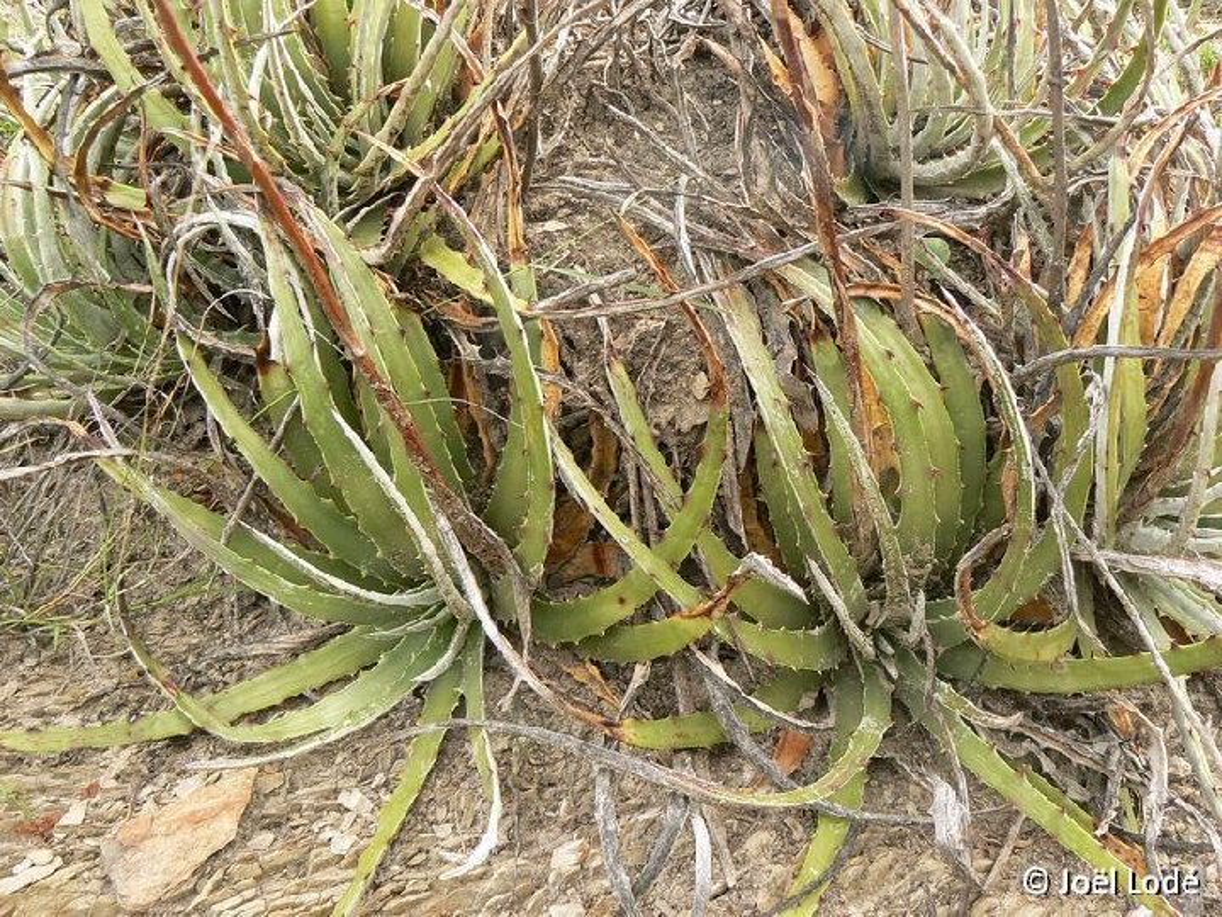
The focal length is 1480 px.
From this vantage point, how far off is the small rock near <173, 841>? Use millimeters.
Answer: Roughly 944mm from the viewpoint.
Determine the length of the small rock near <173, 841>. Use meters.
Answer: I make the small rock near <173, 841> about 0.115m.
